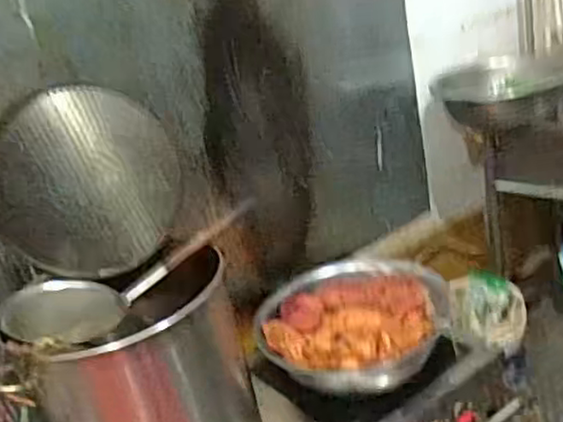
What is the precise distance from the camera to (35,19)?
151.6 centimetres

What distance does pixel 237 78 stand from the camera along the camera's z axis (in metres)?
1.833

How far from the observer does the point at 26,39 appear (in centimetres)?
152.1

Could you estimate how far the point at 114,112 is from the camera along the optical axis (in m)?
1.588

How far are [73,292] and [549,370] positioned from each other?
1.556 meters

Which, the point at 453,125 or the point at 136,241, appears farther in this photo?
the point at 453,125

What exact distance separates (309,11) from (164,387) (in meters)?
1.076

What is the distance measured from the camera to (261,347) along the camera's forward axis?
176.7 cm

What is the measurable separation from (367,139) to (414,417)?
2.885ft

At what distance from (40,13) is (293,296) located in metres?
0.997

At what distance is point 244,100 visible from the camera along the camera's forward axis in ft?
6.113

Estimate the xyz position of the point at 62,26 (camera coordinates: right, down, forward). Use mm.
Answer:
(-506, -428, 1560)

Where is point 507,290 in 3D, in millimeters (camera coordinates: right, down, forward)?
(685, 239, 2006)

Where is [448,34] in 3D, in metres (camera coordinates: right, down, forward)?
(0.581, -0.612, 2.315)

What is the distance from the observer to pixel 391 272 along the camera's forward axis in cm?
193.3

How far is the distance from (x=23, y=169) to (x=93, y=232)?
219 mm

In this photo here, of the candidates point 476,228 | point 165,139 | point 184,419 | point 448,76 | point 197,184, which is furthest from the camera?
point 476,228

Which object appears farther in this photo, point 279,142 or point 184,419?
point 279,142

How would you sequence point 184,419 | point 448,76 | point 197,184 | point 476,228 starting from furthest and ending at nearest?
point 476,228, point 448,76, point 197,184, point 184,419

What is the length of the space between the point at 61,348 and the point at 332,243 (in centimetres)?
101.5

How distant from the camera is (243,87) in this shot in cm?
184.8

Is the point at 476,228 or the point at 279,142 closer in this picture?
the point at 279,142

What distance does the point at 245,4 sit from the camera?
177.3cm
